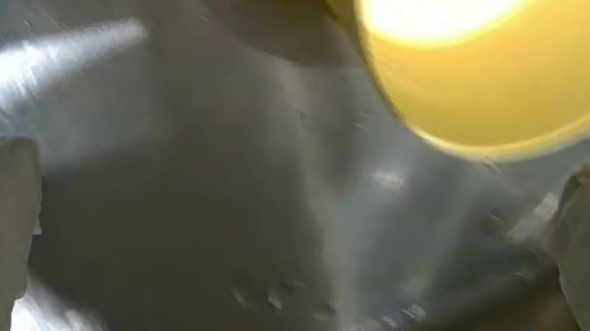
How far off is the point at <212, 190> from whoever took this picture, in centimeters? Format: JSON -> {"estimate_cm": 21.7}
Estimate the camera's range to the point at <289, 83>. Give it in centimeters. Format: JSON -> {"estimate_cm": 21.2}
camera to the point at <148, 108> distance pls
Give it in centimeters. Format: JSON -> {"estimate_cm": 19.5}
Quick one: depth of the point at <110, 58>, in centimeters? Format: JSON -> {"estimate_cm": 18.4}
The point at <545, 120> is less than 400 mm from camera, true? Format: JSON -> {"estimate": true}
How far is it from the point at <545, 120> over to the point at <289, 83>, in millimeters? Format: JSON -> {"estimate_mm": 70}
